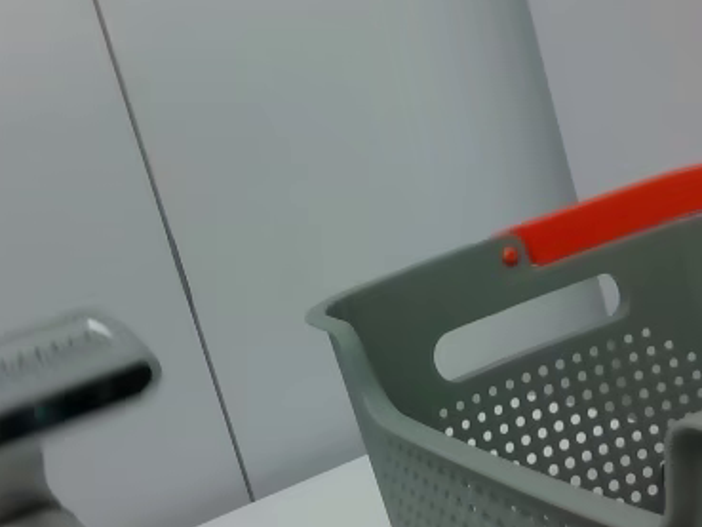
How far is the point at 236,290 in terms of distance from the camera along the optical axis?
90.9 cm

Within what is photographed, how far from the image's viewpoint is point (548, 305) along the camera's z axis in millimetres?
1019

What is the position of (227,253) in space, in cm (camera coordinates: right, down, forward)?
(-9.7, -0.7, 90.2)

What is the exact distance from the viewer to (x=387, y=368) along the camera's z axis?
579mm

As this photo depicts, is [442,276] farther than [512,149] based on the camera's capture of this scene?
No

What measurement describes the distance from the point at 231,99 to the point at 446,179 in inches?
7.84

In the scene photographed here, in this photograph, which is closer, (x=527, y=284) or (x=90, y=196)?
(x=527, y=284)

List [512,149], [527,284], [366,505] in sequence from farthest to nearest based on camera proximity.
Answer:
[512,149] → [366,505] → [527,284]

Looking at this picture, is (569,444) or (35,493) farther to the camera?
(569,444)

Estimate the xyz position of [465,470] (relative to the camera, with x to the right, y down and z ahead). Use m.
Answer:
(0.040, 0.072, 0.408)

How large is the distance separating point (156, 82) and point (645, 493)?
460 millimetres

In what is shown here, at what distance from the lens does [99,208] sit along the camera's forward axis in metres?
0.86

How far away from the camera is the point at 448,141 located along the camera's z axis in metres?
0.97

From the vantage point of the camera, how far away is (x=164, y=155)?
0.87m

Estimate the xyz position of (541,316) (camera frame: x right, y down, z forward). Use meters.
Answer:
(0.164, 0.046, 1.017)

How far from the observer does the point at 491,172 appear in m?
0.99

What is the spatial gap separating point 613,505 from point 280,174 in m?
0.60

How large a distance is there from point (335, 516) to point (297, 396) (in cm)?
13.6

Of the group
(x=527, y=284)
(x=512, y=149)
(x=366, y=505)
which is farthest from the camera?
(x=512, y=149)

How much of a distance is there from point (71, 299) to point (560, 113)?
0.42 m

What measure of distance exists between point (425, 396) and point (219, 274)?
1.136 feet

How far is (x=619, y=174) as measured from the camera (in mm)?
922

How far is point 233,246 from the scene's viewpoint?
0.90 m
